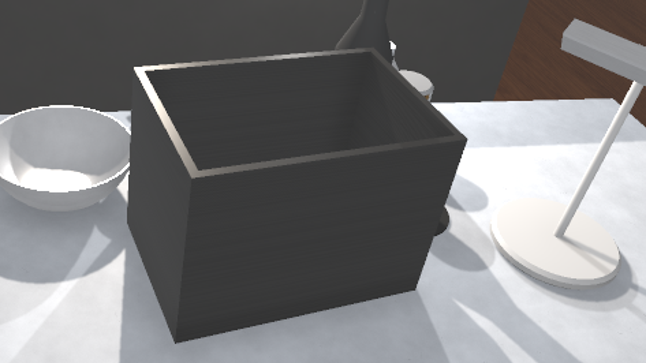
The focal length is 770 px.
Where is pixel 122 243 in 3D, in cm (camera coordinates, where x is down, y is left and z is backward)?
(7.5, 24.0, -91.0)

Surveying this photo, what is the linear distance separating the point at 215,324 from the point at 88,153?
33.3 centimetres

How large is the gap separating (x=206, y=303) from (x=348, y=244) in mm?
163

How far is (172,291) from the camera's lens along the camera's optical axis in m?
0.787

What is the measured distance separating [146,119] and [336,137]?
0.291m

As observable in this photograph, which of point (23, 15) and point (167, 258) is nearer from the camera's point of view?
point (167, 258)

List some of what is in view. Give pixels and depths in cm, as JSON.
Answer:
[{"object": "bowl", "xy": [59, 156], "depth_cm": 100.0}]

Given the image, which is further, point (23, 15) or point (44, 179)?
point (23, 15)

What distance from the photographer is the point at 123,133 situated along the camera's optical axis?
38.69 inches

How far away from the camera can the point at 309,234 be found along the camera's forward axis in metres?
0.794

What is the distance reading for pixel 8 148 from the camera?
95.4 cm

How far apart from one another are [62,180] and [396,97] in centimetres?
43.9

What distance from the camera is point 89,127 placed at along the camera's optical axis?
100.6 centimetres

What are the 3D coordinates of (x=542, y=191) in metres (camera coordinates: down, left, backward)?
(0.014, -0.317, -1.160)

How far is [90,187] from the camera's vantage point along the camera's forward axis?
874 mm

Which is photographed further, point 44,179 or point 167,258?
point 44,179

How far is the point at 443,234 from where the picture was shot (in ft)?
3.407

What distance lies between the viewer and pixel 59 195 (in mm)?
864
